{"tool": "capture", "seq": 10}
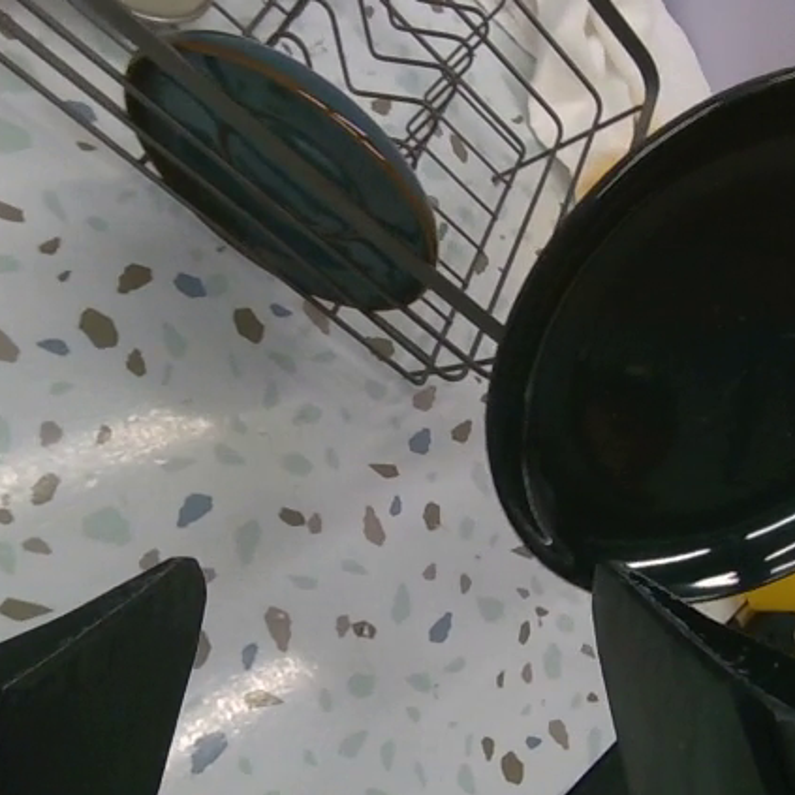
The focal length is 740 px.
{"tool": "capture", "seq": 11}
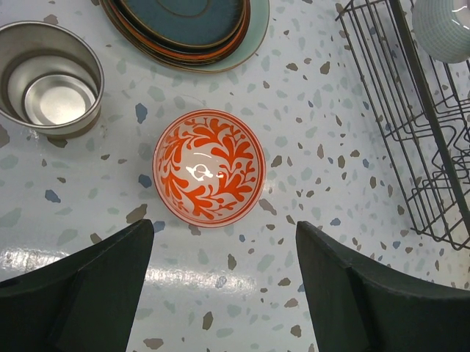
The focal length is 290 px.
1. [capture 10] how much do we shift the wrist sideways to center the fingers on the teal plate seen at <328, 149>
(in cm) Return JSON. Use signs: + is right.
{"right_cm": -2.9}
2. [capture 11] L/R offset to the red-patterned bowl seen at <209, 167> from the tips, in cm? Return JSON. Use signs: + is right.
{"right_cm": -2.4}
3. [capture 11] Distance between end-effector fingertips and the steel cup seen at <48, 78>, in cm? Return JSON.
{"result_cm": 24.7}
